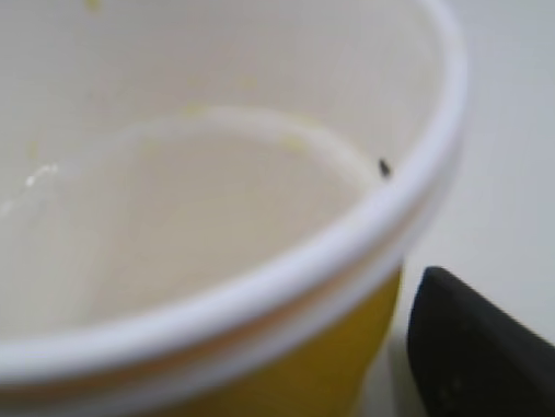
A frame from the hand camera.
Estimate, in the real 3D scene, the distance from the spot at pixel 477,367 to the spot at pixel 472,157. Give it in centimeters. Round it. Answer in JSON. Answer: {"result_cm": 8}
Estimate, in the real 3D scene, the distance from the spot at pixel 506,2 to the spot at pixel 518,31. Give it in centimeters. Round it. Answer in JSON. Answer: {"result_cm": 2}
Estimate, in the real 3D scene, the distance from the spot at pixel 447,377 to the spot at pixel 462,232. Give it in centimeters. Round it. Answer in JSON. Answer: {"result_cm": 4}
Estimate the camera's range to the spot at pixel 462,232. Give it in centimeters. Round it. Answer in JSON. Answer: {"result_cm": 14}
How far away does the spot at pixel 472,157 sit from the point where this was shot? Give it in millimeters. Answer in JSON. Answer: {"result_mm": 156}
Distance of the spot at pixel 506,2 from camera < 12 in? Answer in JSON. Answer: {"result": true}
